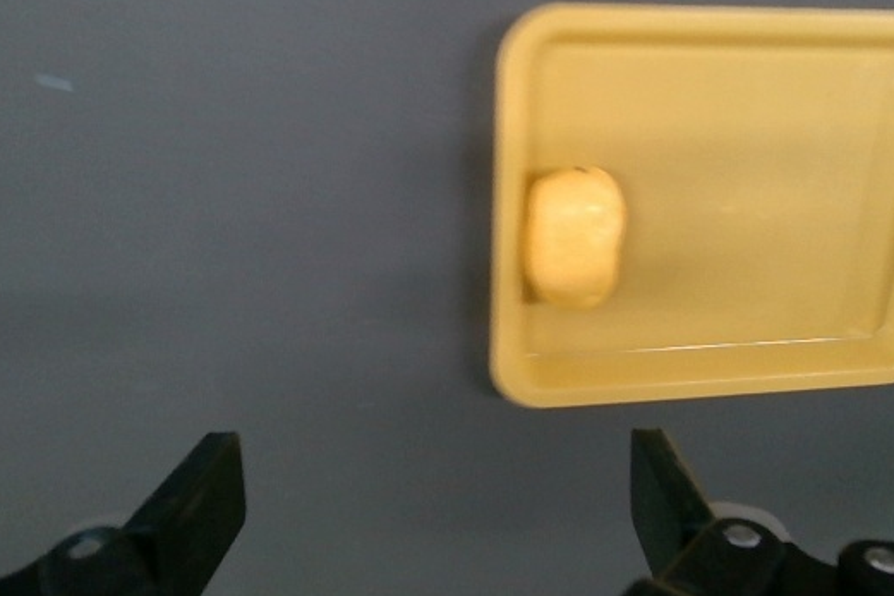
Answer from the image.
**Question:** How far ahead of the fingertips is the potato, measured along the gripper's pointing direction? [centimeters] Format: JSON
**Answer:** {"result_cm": 23.1}

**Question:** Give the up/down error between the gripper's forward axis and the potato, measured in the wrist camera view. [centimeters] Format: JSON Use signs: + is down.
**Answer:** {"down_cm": -3.5}

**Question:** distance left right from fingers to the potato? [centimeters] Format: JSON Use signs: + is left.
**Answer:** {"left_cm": -6.6}

